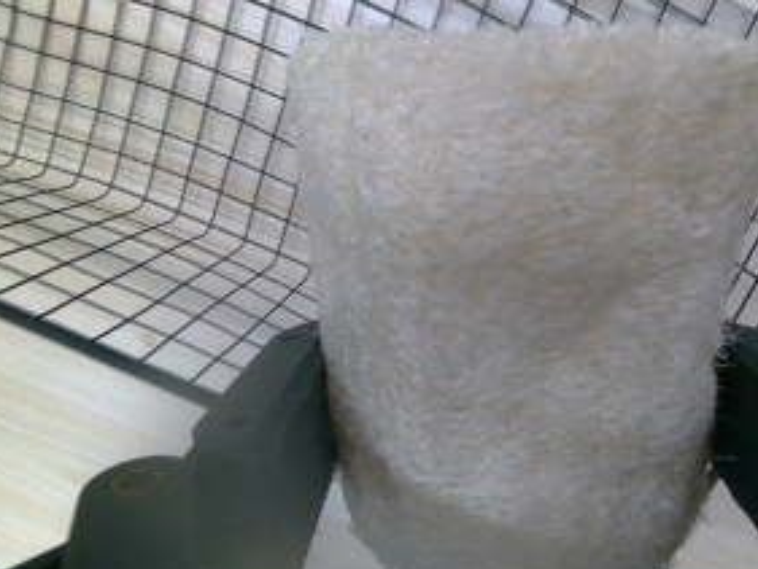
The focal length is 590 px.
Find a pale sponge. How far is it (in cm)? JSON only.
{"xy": [535, 163], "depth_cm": 5.7}
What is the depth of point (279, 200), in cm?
20.8
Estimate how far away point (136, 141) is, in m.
0.209
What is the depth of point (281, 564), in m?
0.071
